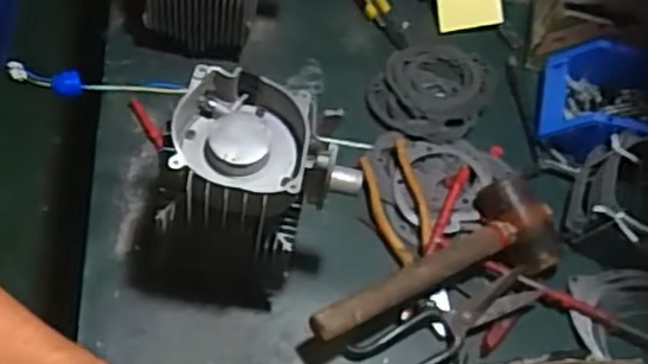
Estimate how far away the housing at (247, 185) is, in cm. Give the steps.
Endpoints: (238, 67), (239, 304)
Actual size ~ 21.5 cm
Size in pixels = sqrt((239 - 238)**2 + (304 - 67)**2) = 237 px
Focal length ~ 760 px
Distance = focal length * actual size / size in pixels = 760 * 21.5 / 237 = 68.9 cm
